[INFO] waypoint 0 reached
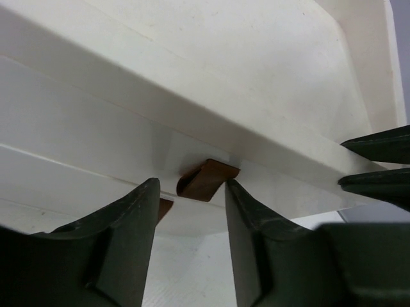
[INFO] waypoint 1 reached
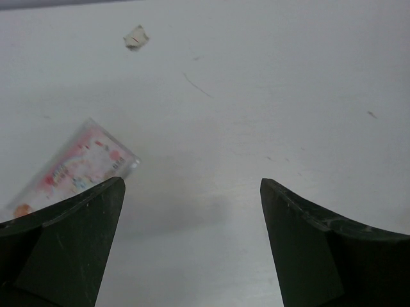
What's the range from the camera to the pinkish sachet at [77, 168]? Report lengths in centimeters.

23.8 centimetres

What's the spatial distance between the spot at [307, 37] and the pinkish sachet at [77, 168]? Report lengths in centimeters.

28.5 centimetres

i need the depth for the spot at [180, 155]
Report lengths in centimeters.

24.7 centimetres

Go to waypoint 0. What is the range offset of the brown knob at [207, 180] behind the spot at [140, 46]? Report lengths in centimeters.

5.3 centimetres

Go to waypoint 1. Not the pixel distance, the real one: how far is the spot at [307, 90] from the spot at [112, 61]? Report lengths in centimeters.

21.2 centimetres

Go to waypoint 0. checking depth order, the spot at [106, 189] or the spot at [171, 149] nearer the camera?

The spot at [171, 149]

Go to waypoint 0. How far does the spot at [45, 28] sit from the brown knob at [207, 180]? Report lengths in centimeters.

9.5 centimetres

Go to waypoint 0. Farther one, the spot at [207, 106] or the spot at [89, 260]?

The spot at [207, 106]

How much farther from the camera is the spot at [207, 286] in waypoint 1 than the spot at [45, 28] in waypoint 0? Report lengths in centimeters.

15.4 centimetres

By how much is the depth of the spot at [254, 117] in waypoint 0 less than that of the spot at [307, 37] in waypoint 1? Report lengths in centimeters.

18.3 centimetres

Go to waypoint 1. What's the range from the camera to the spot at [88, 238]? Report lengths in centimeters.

10.5 centimetres

